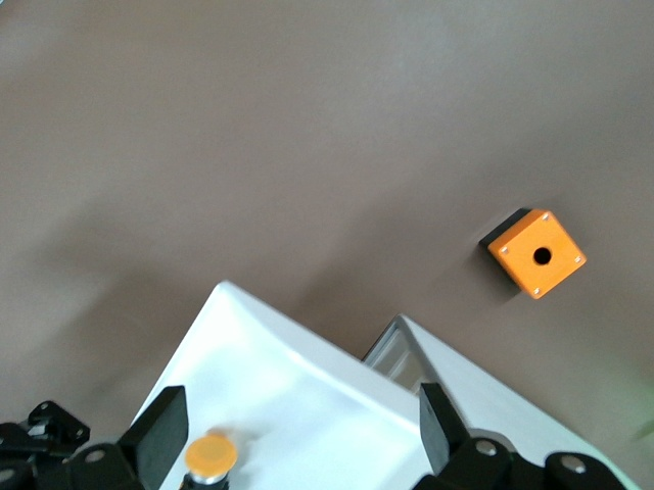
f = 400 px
distance gripper fingertips→the orange-yellow cap, in meters?
0.184 m.
